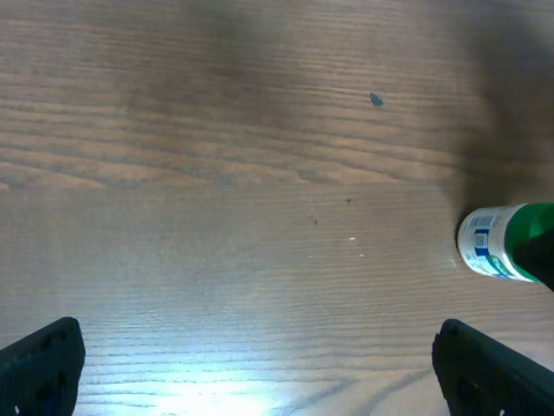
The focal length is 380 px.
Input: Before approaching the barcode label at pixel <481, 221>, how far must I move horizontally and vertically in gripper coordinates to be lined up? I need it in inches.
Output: Right by 8.2 inches, down by 3.5 inches.
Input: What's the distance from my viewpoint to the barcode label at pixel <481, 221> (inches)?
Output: Approximately 13.6 inches.
